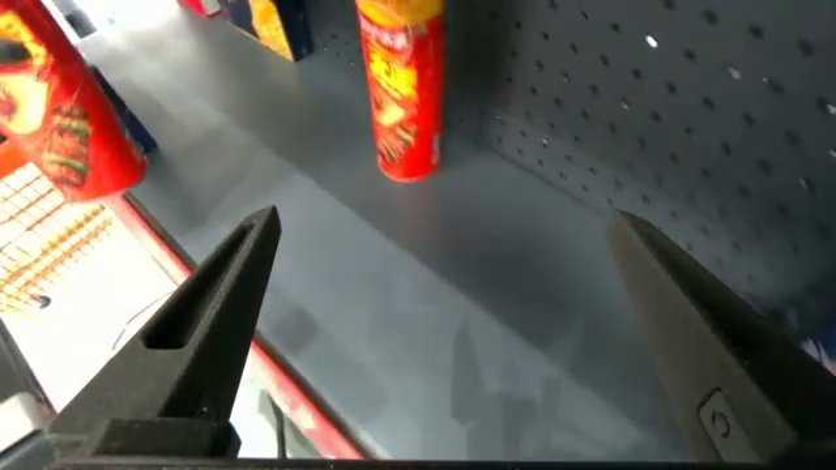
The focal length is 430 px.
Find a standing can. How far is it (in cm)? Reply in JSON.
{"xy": [397, 85], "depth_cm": 34.1}
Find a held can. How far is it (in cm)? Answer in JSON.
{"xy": [72, 111], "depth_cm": 30.1}
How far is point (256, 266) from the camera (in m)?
0.10
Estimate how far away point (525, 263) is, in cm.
38.8
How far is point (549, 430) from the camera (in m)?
0.31
